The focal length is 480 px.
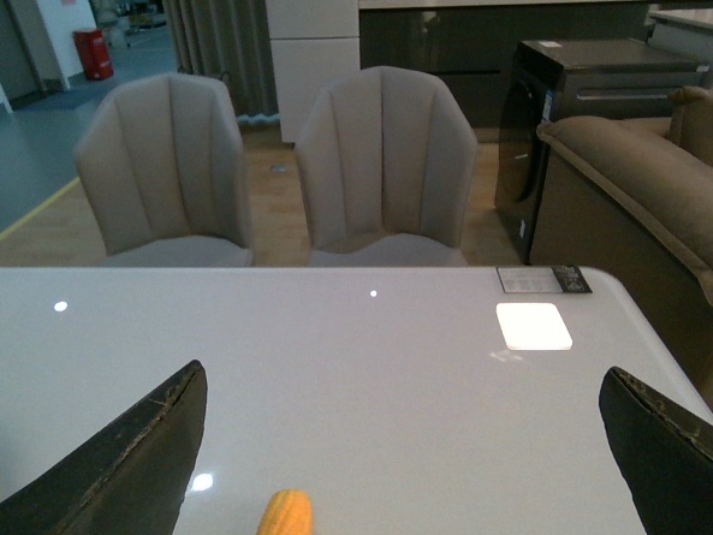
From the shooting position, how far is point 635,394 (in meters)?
0.088

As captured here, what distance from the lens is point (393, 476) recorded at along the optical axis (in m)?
0.468

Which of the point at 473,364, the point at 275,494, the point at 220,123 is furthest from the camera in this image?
the point at 220,123

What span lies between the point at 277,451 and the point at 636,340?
0.497m

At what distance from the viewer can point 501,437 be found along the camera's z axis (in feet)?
1.667

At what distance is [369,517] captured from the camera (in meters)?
0.429

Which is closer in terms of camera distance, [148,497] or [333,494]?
[148,497]

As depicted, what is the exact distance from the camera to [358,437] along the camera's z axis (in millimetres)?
513

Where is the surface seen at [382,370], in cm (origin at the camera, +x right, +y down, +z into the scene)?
(3.4, 13.1, 60.4)

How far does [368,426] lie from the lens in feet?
1.721

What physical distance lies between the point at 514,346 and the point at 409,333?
0.463 ft

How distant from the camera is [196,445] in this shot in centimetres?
9.5

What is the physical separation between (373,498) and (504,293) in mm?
401

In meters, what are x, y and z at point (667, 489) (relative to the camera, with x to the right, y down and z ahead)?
(0.053, 0.038, 0.079)

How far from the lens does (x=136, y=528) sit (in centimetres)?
7.5

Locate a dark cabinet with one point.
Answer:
(604, 113)

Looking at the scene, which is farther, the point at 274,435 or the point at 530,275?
the point at 530,275

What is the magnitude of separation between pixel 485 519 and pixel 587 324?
0.356m
